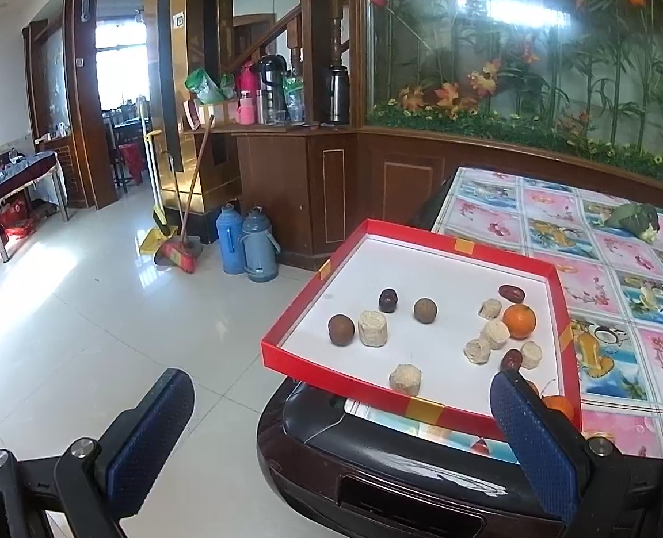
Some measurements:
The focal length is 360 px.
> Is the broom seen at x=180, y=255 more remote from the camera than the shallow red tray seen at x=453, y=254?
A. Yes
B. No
A
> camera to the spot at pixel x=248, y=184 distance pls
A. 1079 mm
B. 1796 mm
B
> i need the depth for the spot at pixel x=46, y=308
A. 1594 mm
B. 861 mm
A
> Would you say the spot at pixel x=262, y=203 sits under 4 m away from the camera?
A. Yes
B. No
A
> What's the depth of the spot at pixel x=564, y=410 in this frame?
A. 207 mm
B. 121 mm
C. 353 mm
A
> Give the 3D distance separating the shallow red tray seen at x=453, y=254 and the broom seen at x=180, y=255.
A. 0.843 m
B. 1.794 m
B
